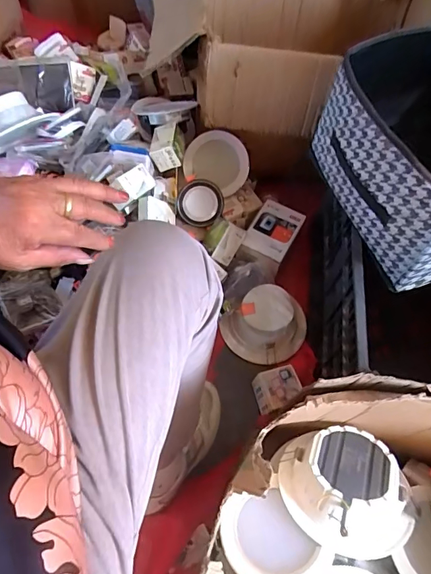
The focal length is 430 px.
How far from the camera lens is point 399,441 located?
638mm

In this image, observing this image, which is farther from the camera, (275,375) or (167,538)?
(275,375)

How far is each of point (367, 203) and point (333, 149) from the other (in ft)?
0.364

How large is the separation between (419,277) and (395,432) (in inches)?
8.62

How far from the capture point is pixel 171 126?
32.87 inches

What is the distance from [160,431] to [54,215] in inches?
8.82

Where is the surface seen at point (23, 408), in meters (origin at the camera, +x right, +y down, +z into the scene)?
(-0.130, 0.082, 0.288)

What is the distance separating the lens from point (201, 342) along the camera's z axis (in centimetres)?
49.7

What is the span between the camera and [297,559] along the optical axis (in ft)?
1.781

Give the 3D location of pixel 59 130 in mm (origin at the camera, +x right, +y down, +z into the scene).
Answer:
(-332, -335, 892)

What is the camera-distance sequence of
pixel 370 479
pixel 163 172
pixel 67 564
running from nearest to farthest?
pixel 67 564 < pixel 370 479 < pixel 163 172

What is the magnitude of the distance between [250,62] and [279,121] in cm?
11.6

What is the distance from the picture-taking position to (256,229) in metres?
0.900

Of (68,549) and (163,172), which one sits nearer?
(68,549)

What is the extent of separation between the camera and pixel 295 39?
1.066m

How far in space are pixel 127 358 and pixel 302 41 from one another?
1007mm

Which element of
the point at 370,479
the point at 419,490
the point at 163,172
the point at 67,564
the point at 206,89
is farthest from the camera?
the point at 163,172

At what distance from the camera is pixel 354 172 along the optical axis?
59.7cm

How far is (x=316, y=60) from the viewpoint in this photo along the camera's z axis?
27.41 inches

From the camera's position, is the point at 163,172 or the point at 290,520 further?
the point at 163,172

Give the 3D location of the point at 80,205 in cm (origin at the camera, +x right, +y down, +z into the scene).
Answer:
(-11.4, -6.9, 35.6)

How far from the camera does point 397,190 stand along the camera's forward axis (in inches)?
20.92

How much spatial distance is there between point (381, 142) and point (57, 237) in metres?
0.394
